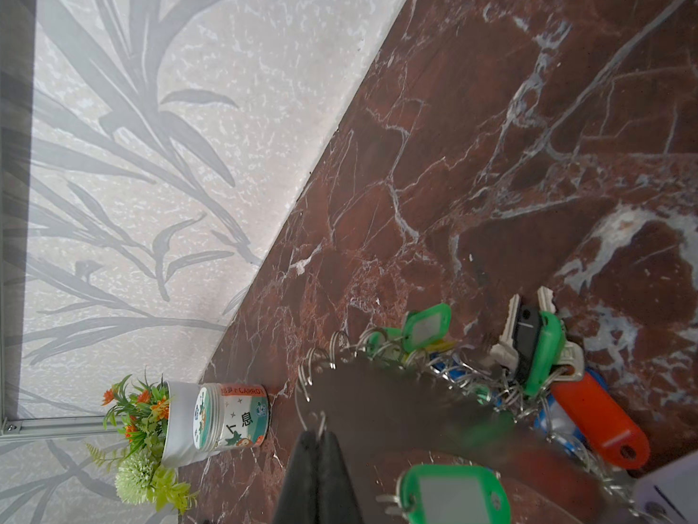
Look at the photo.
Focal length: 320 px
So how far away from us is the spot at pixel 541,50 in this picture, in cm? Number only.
25.0
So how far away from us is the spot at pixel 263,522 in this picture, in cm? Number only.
42.0
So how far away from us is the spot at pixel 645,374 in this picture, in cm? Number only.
17.9
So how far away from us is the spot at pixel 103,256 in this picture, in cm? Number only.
49.6
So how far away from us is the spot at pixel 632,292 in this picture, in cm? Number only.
18.9
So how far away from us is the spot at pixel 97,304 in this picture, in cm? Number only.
55.1
